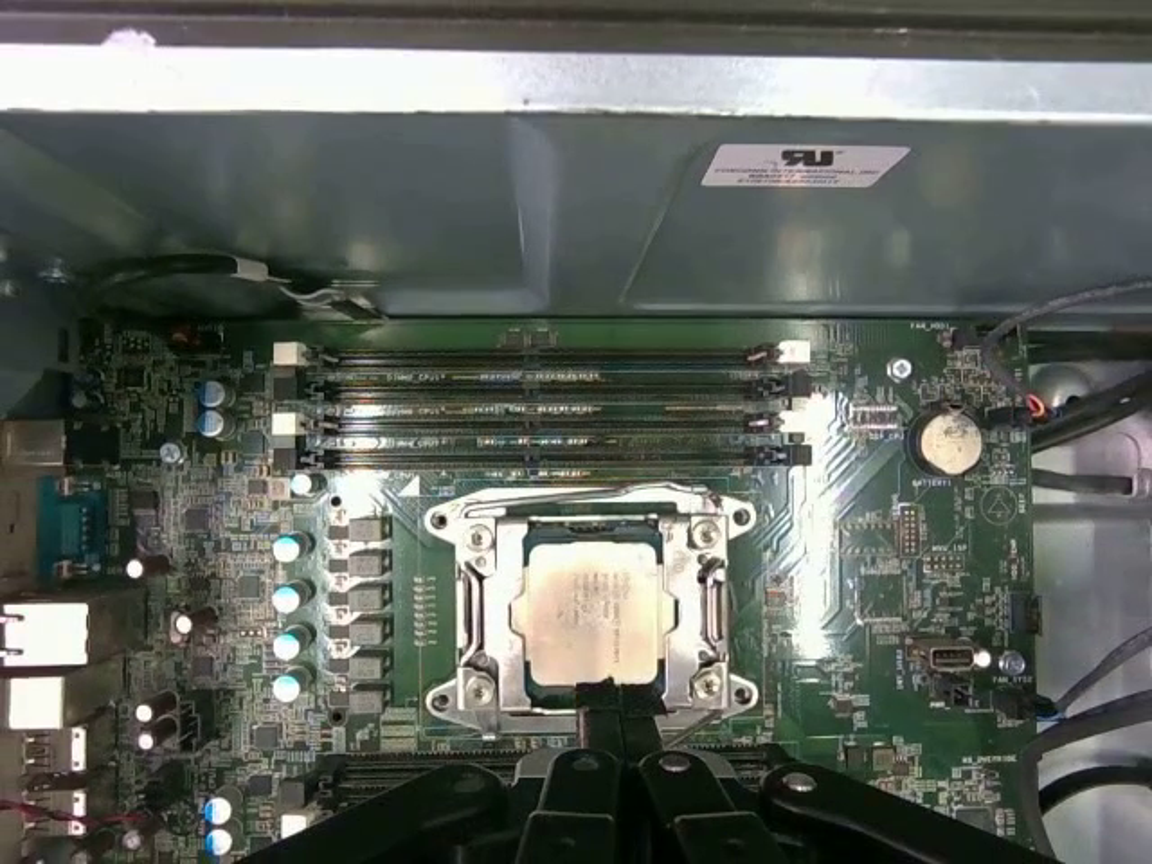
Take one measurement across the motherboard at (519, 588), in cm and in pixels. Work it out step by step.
Real size ≈ 30.8 cm
Edge pixels: (25, 593), (1031, 584)
Apparent size = sqrt((1031 - 25)^2 + (593 - 584)^2) = 1006 px
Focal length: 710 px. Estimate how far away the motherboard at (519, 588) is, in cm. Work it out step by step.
Distance from the camera = focal length * real size / apparent size = 710 * 30.8 / 1006 = 21.7 cm
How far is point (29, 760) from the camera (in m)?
0.202
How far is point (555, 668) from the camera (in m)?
0.216
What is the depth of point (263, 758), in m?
0.220
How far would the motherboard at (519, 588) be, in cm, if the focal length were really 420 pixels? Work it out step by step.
Distance from the camera = focal length * real size / apparent size = 420 * 30.8 / 1006 = 12.9 cm
